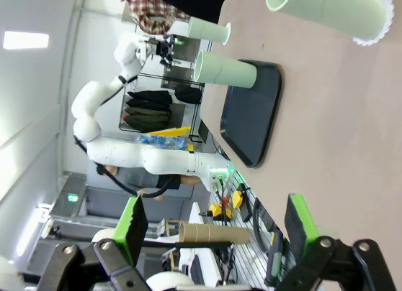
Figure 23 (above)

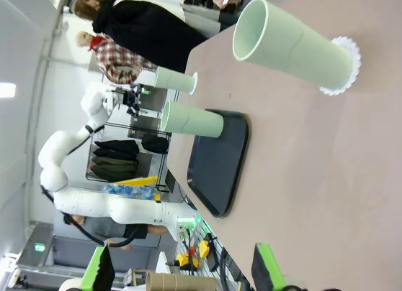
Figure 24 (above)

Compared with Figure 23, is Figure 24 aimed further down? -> no
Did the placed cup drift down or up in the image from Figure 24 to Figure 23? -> up
